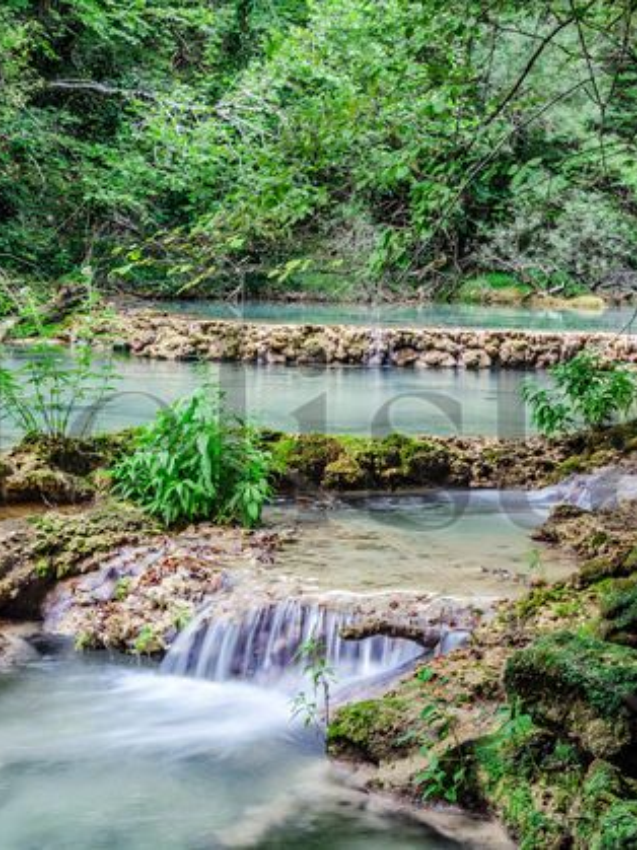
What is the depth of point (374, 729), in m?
4.336
